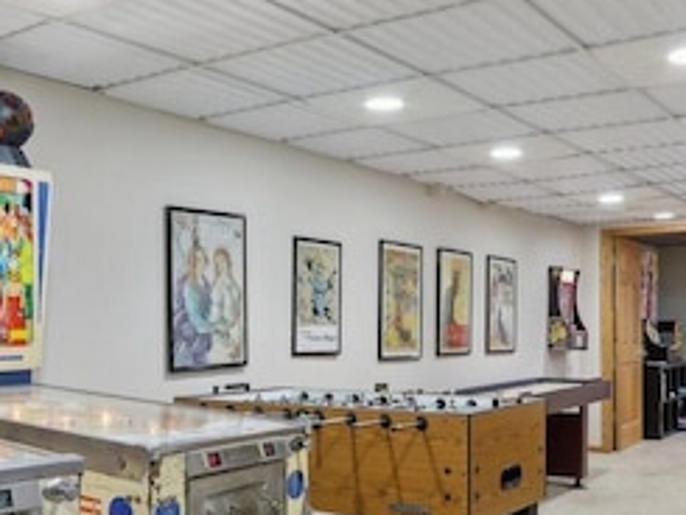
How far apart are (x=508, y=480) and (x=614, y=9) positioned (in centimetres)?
189

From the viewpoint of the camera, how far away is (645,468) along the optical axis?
26.5 ft

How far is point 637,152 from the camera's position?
5.72 meters

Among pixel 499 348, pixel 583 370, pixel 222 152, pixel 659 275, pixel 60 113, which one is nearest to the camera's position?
pixel 60 113

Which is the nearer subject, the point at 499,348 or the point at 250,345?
the point at 250,345

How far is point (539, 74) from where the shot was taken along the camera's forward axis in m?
3.98

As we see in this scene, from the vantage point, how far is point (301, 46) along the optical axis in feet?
11.7

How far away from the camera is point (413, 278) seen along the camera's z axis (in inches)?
260

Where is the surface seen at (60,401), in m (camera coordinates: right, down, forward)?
(-0.94, 0.48, 2.87)

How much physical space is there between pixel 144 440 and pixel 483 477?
5.76 ft

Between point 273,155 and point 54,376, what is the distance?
2045mm

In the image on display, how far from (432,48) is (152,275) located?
1.79 m

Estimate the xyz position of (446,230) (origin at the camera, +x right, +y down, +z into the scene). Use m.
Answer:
(0.82, -0.19, 7.16)

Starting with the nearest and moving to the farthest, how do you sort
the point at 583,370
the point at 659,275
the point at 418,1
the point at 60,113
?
the point at 418,1 < the point at 60,113 < the point at 583,370 < the point at 659,275

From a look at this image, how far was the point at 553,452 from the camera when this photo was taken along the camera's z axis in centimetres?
733

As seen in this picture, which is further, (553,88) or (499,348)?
(499,348)

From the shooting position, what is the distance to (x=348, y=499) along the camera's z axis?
374 cm

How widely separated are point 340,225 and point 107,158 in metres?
1.99

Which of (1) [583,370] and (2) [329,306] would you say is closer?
(2) [329,306]

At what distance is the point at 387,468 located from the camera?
11.9ft

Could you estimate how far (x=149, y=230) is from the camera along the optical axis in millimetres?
4415

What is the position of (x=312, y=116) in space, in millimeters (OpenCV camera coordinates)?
(-169, -727, 4698)

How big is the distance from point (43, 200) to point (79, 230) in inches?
31.2
